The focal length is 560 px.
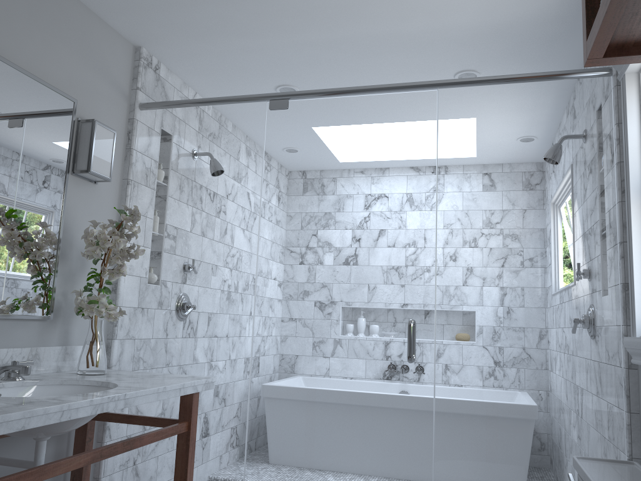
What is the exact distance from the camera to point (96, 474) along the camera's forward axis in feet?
8.63

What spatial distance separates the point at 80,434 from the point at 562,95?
6328 mm

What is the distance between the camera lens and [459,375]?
608 cm

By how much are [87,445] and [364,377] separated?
4084 millimetres

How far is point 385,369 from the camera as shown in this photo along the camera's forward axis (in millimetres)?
6184

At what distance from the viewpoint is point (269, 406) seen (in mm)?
5628

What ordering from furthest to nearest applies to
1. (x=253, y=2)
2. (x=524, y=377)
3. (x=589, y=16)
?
1. (x=524, y=377)
2. (x=253, y=2)
3. (x=589, y=16)

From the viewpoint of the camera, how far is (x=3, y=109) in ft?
6.90

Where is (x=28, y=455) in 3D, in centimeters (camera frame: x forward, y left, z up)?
(225, 119, -87)

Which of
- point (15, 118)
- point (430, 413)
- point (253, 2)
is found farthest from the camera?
point (430, 413)

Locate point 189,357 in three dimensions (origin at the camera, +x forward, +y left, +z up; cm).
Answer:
(549, 129, -115)

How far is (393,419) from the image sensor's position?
523cm

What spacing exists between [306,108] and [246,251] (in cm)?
197

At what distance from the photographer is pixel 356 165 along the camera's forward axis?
7.65 meters

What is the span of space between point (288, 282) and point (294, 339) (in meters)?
0.77

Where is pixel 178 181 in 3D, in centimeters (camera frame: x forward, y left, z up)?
(651, 166, 69)

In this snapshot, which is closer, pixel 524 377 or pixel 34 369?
pixel 34 369

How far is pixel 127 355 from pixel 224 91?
2956 mm

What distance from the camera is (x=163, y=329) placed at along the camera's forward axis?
5.49 metres

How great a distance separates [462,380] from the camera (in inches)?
238

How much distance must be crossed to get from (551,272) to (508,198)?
1.23 meters

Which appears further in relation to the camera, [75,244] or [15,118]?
[75,244]

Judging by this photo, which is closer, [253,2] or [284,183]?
[253,2]
